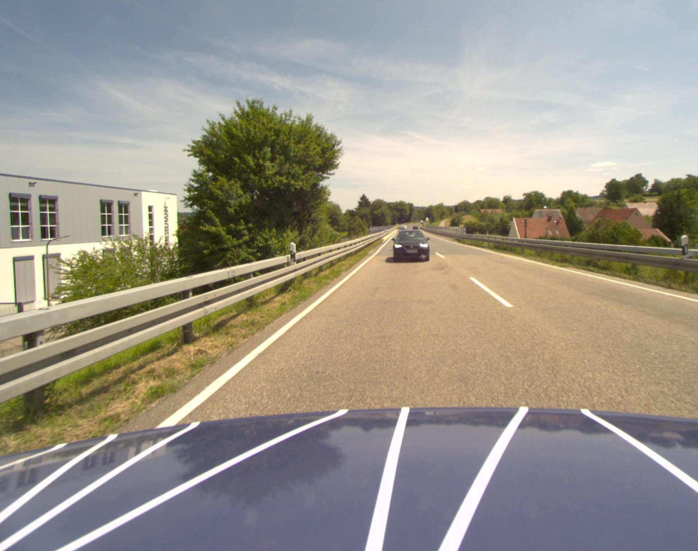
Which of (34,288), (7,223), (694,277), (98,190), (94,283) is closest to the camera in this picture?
(694,277)

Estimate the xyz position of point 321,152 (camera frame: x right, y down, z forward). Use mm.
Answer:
(-1607, -7724, 21870)

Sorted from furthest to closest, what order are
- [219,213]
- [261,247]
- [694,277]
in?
[219,213]
[261,247]
[694,277]

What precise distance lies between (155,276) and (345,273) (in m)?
9.77

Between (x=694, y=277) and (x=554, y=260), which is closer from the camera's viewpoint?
(x=694, y=277)

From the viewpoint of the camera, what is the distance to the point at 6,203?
4361cm

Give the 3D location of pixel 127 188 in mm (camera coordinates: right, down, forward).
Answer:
(-33182, -13655, 58958)

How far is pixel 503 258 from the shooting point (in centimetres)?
1772

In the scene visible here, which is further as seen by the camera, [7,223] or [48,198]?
[48,198]

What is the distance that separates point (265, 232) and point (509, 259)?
12.9 metres

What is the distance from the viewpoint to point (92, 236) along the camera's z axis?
177ft

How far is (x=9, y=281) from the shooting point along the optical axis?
1763 inches

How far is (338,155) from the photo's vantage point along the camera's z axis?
74.1 feet

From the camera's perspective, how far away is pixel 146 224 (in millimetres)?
63162

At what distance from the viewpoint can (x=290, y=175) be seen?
19.8 meters

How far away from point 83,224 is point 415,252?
52149 millimetres

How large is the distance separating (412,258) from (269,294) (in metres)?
12.4

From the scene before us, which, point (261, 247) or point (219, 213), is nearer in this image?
point (261, 247)

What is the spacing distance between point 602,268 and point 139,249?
2073 centimetres

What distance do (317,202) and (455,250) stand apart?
10.5 m

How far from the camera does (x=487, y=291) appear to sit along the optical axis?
8.62m

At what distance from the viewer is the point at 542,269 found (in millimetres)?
12672

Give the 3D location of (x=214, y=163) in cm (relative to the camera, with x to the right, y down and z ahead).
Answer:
(-710, -613, 1990)
